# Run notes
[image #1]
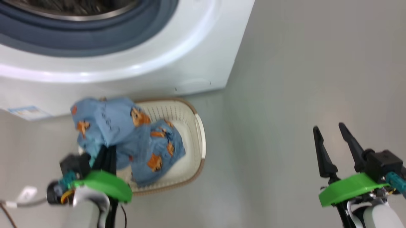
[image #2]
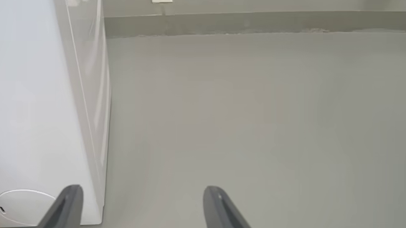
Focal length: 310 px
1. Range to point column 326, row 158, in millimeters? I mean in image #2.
638 mm.
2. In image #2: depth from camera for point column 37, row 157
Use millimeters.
340 mm.
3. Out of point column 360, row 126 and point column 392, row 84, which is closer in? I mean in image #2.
Point column 360, row 126.
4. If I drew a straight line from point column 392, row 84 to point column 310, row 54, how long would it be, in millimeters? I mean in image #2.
201 mm.
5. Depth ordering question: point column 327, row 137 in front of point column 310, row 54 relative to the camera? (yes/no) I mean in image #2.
Yes.
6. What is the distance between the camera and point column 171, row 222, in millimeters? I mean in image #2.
495 mm.
